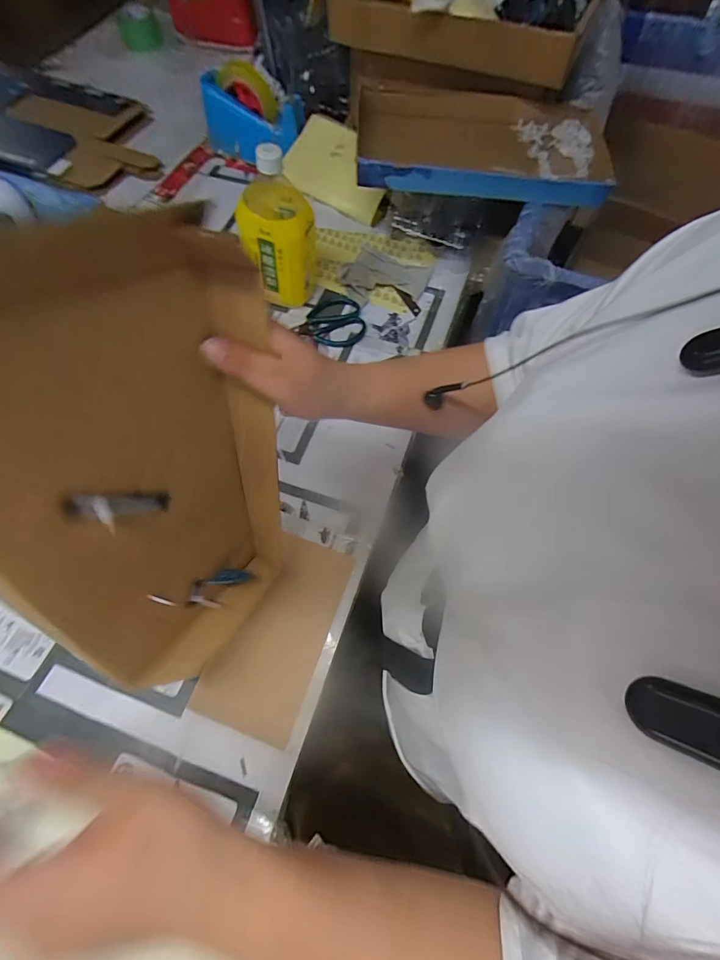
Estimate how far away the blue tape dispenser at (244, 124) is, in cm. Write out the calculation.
Opposite edges: (200, 86), (304, 122)
True size ≈ 20.0 cm
Apparent size = √((304 − 200)² + (122 − 86)²) = 110 px
Focal length ≈ 390 px
Distance from the camera = focal length × true size / apparent size = 390 × 20.0 / 110 = 70.9 cm
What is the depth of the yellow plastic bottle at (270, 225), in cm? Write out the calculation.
Opposite edges: (260, 144), (297, 307)
True size ≈ 23.5 cm
Apparent size = √((297 − 260)² + (307 − 144)²) = 167 px
Distance from the camera = focal length × true size / apparent size = 390 × 23.5 / 167 = 54.9 cm
